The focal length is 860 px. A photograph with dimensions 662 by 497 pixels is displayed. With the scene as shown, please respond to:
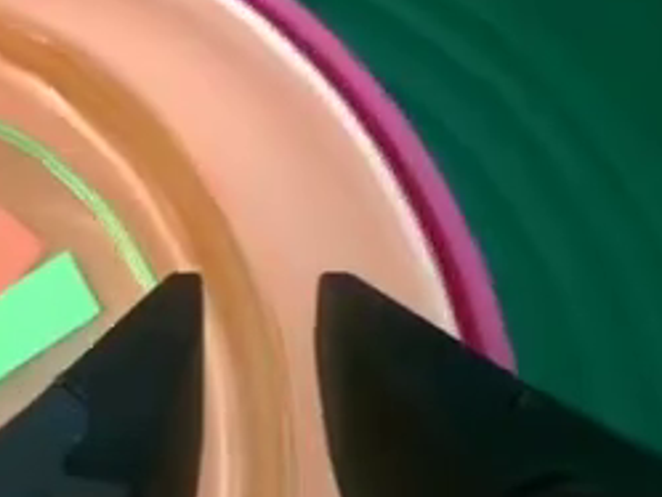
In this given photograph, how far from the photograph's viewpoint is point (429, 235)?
11.9 cm

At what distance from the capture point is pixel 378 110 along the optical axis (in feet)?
0.396

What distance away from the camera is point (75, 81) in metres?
0.130

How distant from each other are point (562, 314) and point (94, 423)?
0.341 ft

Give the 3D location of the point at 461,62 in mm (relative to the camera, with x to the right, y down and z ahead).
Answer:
(23, -33, 156)

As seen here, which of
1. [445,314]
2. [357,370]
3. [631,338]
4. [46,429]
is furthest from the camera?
[631,338]

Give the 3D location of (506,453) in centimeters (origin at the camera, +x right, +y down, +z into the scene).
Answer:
(1.2, 1.5, 6.7)

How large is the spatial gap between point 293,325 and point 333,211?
17 millimetres

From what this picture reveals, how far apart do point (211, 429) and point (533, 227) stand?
67mm

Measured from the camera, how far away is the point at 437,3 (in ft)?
0.510

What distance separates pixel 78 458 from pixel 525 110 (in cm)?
11.4

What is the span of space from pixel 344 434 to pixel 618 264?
0.232 feet

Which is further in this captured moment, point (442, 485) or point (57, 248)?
point (57, 248)

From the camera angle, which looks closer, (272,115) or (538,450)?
(538,450)

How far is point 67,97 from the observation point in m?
0.131

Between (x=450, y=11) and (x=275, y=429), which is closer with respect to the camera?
(x=275, y=429)

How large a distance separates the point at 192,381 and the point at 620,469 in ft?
0.125

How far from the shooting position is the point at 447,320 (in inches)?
4.55

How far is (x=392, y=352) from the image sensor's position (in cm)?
8.7

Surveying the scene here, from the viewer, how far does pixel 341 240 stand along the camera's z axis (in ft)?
0.400

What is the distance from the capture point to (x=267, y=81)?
0.123 m

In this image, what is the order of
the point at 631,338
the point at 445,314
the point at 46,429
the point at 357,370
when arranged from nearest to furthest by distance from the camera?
the point at 46,429
the point at 357,370
the point at 445,314
the point at 631,338

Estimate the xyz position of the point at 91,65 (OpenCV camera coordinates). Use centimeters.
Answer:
(-3.7, -2.9, 12.9)
